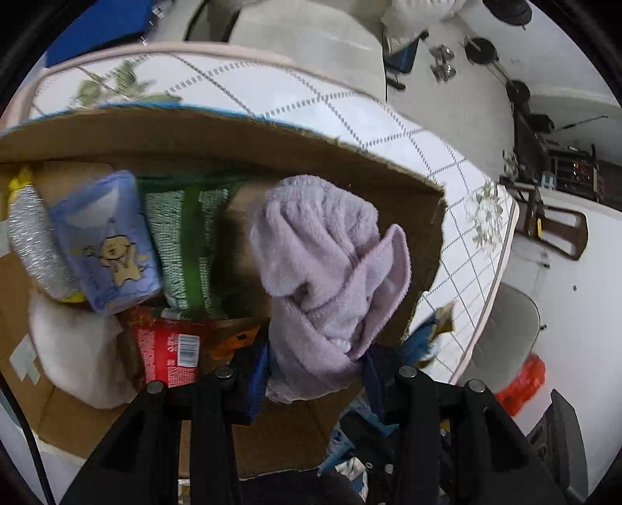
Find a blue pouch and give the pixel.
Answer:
(105, 241)

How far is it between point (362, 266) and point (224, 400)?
66mm

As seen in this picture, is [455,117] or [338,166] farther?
[455,117]

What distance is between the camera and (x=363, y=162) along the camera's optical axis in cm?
10.0

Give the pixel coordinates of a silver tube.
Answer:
(35,241)

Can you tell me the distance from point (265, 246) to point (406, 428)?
75 millimetres

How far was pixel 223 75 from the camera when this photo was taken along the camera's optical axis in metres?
0.136

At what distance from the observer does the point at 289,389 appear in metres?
0.093

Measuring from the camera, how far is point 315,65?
1.349 ft

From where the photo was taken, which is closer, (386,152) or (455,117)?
(386,152)

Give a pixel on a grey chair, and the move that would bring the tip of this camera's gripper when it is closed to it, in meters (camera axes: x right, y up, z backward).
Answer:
[505,330], offset (0.614, -0.183, -0.419)

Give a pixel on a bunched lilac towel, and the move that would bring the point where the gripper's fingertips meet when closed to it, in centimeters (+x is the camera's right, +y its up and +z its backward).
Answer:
(327, 272), offset (0.5, 3.1, 4.7)

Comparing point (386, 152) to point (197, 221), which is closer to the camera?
point (197, 221)

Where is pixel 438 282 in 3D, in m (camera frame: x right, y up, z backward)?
(0.186, -0.031, -0.320)

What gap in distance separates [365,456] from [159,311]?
7.04 inches

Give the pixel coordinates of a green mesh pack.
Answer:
(187, 249)

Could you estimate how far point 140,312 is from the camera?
0.154m

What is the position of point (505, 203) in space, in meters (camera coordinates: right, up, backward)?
(0.394, 0.121, -0.358)

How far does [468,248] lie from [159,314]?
0.422 metres

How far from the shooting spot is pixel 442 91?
1017 mm

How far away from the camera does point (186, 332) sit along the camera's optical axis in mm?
169

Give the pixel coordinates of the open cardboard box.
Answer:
[233, 136]

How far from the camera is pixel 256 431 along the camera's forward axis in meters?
0.190
